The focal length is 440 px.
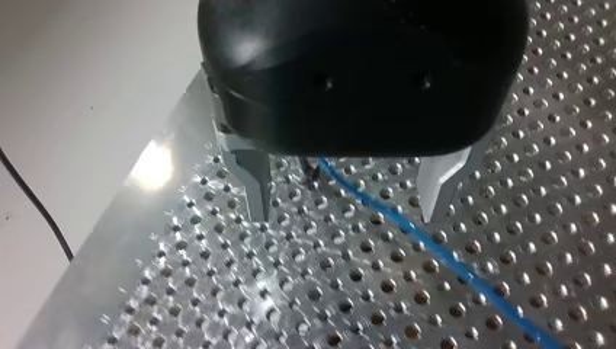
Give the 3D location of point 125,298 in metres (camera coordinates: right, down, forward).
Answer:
(-0.122, 0.072, 0.288)

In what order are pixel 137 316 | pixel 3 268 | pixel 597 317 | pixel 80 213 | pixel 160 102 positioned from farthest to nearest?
pixel 160 102, pixel 80 213, pixel 3 268, pixel 137 316, pixel 597 317

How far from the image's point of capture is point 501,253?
26.3 cm

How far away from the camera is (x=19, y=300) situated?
3.386 ft

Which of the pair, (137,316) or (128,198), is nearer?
(137,316)

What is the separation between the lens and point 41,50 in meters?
1.58

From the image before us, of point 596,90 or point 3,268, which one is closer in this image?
point 596,90

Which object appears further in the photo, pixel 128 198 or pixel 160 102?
pixel 160 102

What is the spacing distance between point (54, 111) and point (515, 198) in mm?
1502

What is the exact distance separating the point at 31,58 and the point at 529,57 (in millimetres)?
1731

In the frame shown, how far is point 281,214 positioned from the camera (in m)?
0.30

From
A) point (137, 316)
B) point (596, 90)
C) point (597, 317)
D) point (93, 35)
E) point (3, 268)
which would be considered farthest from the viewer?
point (93, 35)

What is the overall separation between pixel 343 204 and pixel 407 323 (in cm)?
8.5

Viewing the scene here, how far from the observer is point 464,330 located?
0.25 metres

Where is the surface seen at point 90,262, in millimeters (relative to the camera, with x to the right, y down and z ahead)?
(-153, 51, 305)

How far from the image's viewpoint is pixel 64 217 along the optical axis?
3.919ft

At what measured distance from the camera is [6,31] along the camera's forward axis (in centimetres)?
167.1

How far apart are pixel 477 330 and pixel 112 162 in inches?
48.39

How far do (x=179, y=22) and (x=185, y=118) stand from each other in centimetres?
134.5

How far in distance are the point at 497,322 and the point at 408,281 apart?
52 mm

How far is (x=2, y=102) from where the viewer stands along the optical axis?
4.847ft

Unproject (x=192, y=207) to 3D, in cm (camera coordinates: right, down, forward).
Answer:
(-8.6, 1.4, 31.4)

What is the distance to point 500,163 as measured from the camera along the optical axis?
291 millimetres
